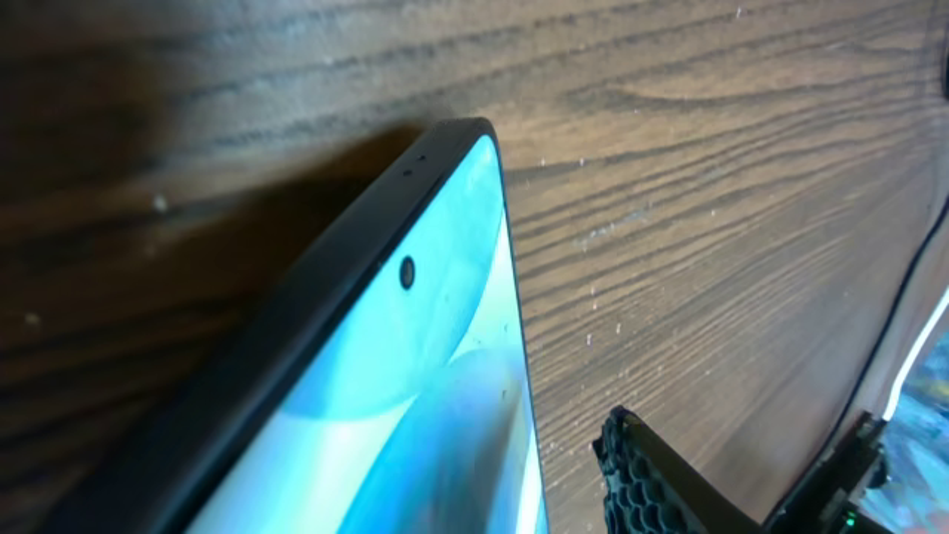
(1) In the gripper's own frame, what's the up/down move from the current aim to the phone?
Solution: Up by 42 millimeters
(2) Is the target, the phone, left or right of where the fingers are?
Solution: Left
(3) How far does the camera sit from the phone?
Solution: 53 millimeters
